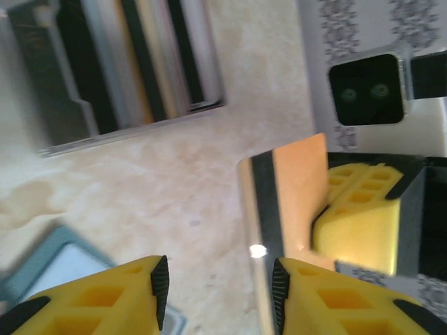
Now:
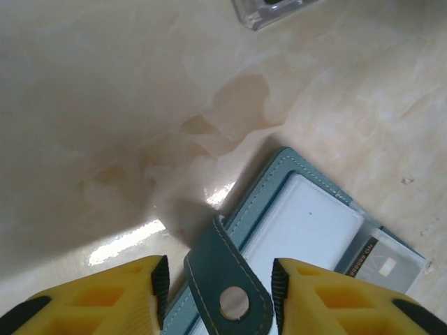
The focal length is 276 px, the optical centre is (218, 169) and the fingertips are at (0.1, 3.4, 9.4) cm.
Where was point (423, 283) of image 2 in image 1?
out of view
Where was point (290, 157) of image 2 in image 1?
[66, 232]
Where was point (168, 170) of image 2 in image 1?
out of view
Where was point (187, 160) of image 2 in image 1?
out of view
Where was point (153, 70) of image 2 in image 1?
out of view
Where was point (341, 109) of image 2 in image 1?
[107, 207]
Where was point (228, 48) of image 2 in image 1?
[24, 165]
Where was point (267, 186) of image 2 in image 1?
[47, 251]
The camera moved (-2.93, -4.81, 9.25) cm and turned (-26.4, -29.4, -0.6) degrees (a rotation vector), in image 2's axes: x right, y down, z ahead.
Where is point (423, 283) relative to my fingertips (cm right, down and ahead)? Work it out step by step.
Match in image 1: out of view, so can't triangulate
Depth by eye ≈ 21.8 cm
Right of the camera ≈ 16.4 cm
Down from the camera ≈ 9.1 cm
From the fingertips = (right, down, depth) - fingertips = (16.4, 9.1, 21.8) - (0.1, 3.4, 9.4) = (16.3, 5.7, 12.4) cm
Is that point where the fingertips would close? no
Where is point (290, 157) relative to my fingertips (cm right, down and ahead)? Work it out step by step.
Match in image 1: (66, 232)
Lens distortion: small
Corrected for the turn = (66, 232) rotated by (26.4, 29.4, 0.6) degrees = (223, 99)
Shift in x = 223 - 290 = -67 px
Pixels from centre = 223 - 218 = 5 px
Depth = (focal length * move right - pixels from centre * move ahead) / shift = (276 * (-2.93) - 5 * 9.25) / (-67) = (-808.68 - 46.25) / (-67) = -854.93 / (-67) = 12.8 cm
Right of the camera = (x - centre x) * depth / focal length = (290 - 218) * 12.8 / 276 = 3.3 cm
Down from the camera = (y - centre y) * depth / focal length = (157 - 169) * 12.8 / 276 = -0.6 cm
From the fingertips = (right, down, depth) - fingertips = (3.3, -0.6, 12.8) - (0.1, 3.4, 9.4) = (3.2, -4.0, 3.4) cm
Is that point where the fingertips would close? no
